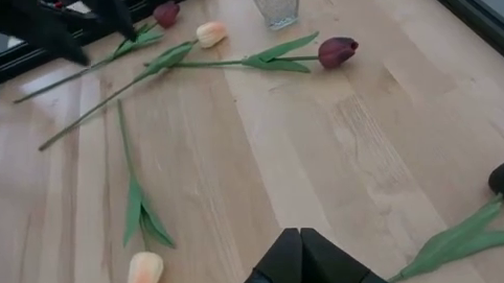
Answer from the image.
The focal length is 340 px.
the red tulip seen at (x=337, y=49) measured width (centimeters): 4.3
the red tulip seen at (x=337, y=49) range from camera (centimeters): 40.7
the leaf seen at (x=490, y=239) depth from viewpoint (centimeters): 28.0
